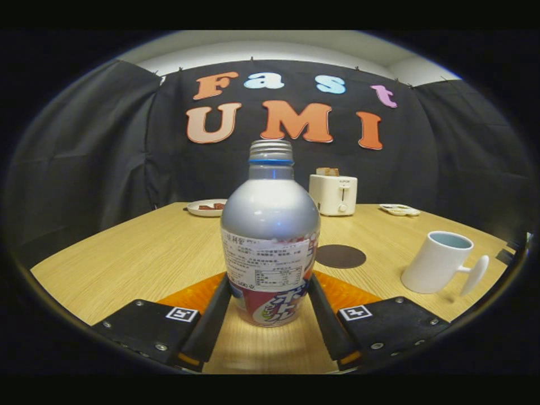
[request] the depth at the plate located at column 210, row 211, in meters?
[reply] 0.496 m
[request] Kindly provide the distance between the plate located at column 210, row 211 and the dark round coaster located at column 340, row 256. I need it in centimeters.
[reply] 36.5 cm
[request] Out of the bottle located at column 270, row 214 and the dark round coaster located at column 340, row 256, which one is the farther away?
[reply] the dark round coaster
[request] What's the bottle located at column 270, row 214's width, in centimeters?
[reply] 5.8 cm
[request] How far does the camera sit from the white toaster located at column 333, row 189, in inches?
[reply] 19.6 in
